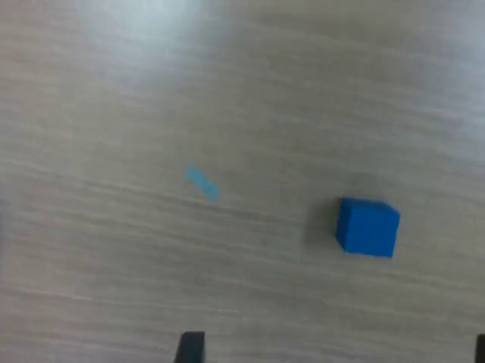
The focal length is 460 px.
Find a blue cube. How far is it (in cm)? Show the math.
Pixel: (367, 224)
Endpoints: (338, 224), (396, 231)
Size in pixels = √((396 - 338)² + (231 - 224)²) = 58 px
Physical size ≈ 3.1 cm
Distance from the camera = focal length · physical size / size in pixels = 460 · 3.1 / 58 = 24.6 cm
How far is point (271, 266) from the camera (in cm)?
27.0
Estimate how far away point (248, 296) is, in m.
0.273
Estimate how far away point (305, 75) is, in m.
0.254
